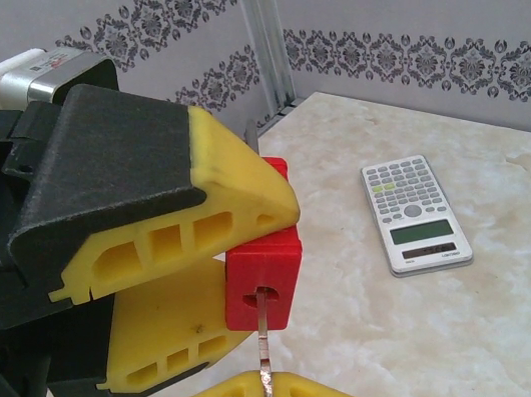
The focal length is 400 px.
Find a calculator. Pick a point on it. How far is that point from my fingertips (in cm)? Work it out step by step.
Where the fingertips would meet: at (264, 392), depth ≈ 9.3 cm
Calculator: at (425, 240), depth ≈ 40.3 cm
Forward = object depth − fingertip depth = 40.3 − 9.3 = 31.0 cm
Right of the fingertips ≈ 16.7 cm
Down from the fingertips ≈ -3.9 cm
Distance = √(forward² + right² + down²) = √(31.0² + 16.7² + (-3.9)²) = 35.4 cm
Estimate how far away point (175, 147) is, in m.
0.092
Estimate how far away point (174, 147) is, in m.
0.092
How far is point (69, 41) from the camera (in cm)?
48.1
